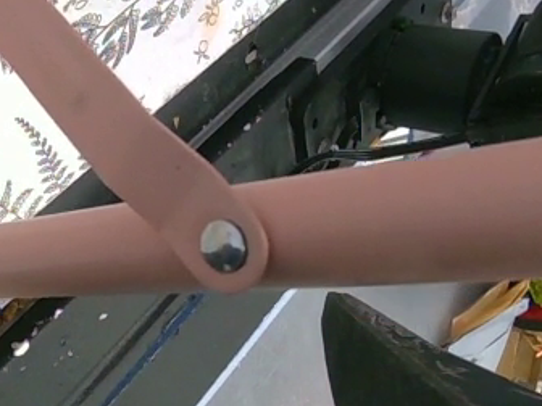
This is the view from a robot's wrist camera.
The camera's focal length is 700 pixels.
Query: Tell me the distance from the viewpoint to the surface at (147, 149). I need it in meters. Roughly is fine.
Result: ~0.08 m
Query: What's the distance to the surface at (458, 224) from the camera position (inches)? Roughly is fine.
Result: ~3 in
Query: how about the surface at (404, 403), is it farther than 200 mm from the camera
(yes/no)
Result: No
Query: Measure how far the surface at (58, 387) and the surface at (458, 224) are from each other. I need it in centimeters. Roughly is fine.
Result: ~24 cm
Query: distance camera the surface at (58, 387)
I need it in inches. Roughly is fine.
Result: ~11 in
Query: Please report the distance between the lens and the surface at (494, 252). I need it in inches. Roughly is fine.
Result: ~3 in
